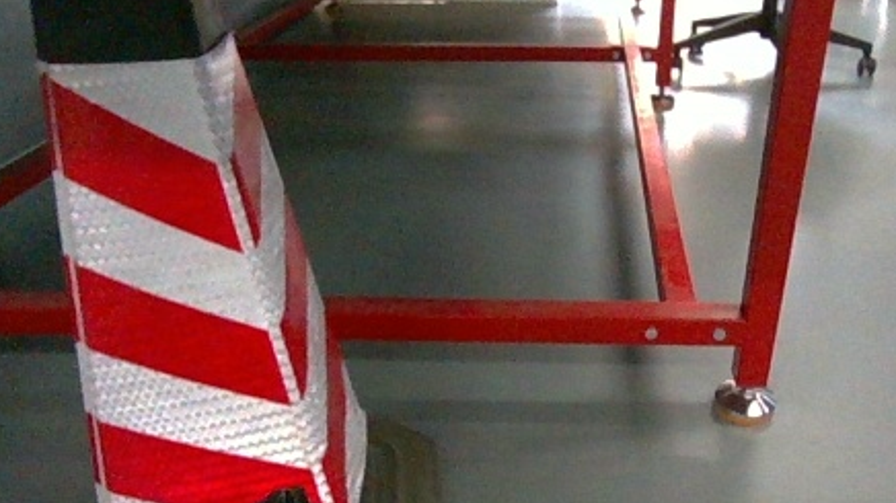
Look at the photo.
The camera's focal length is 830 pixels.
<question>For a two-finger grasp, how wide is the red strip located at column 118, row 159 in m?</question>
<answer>0.054 metres.</answer>
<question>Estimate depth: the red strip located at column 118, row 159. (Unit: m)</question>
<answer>0.570 metres.</answer>
